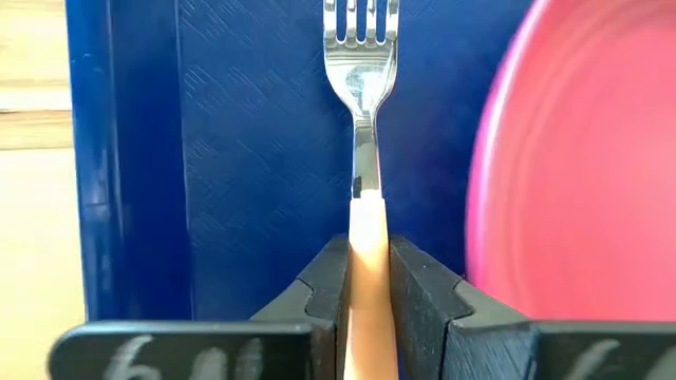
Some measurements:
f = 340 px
Operator: Is the plate at [577, 181] out past 0.2 metres from the camera?
Robot: No
Operator: Is point [352, 45] out past 0.06 metres from the camera?
Robot: Yes
Operator: Is the tray at [254, 158] out past 0.2 metres from the camera?
Robot: No
Operator: Is point [452, 38] out past 0.3 metres from the camera?
Robot: No
